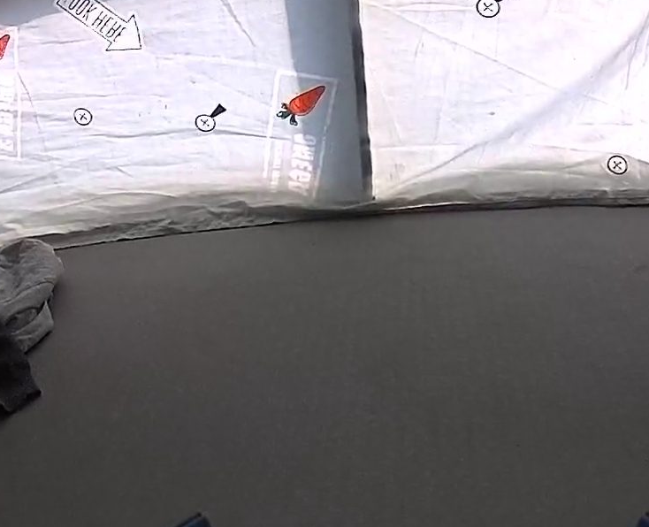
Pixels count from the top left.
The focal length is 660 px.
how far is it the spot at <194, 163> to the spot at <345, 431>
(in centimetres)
53.2 centimeters
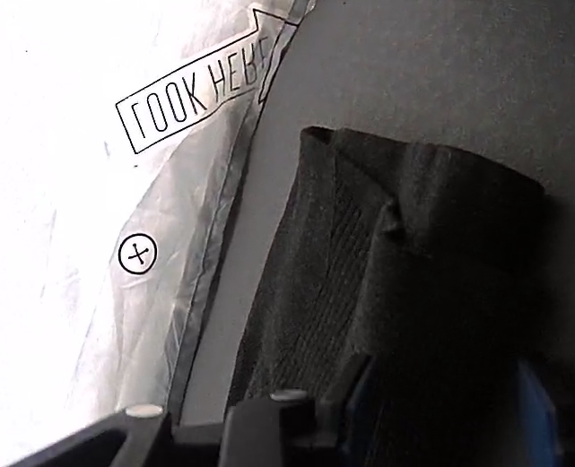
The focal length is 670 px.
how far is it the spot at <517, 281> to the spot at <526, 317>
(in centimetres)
1.2 centimeters
